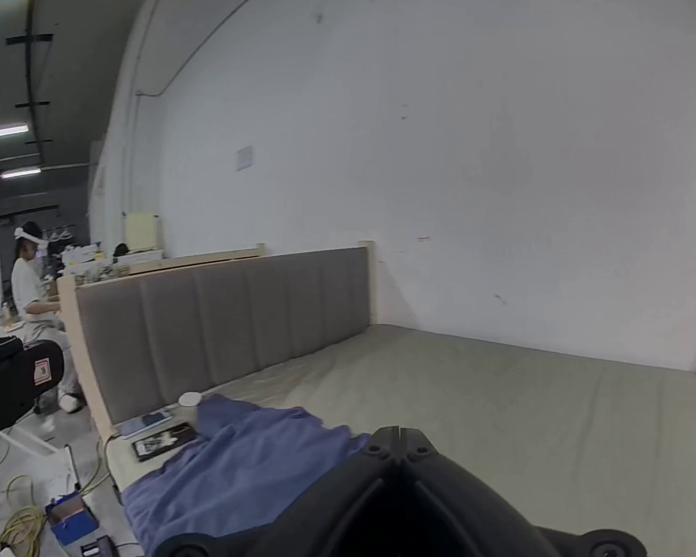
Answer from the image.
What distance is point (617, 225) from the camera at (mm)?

~733mm.

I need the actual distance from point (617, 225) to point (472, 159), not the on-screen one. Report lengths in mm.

~591mm.

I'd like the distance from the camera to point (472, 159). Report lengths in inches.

~41.8in.

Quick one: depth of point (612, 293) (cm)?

~76.7cm.

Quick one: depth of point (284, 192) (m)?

~1.807m.

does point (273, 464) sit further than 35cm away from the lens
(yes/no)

Yes.

